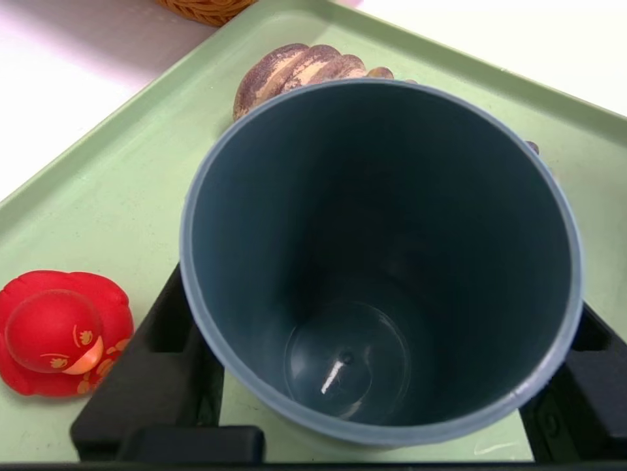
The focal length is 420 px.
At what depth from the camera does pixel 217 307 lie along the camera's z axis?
0.082 metres

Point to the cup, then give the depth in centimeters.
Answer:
(380, 261), 14.9 centimeters

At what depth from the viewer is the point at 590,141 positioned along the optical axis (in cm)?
22.4

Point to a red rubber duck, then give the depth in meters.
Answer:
(57,333), 0.130 meters

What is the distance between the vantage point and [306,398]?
0.511 feet

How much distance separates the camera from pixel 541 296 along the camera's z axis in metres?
0.079

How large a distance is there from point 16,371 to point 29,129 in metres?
0.145

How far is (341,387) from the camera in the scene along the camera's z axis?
157mm

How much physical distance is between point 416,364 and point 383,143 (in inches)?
3.42

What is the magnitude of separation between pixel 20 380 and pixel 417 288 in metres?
0.138

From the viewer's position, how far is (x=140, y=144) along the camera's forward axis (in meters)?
0.219

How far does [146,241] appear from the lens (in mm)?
191

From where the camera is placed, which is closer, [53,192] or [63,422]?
[63,422]

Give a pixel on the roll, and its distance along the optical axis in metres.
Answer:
(296,65), 0.189 metres

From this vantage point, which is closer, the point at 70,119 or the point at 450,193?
the point at 450,193

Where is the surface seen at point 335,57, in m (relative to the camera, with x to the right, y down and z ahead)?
(0.010, -0.082, 0.193)

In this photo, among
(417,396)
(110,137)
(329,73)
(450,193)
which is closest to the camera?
(450,193)

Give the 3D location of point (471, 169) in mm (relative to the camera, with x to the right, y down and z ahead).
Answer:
(37, -15, 98)

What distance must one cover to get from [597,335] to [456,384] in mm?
39

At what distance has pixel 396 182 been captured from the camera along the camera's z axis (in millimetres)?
117
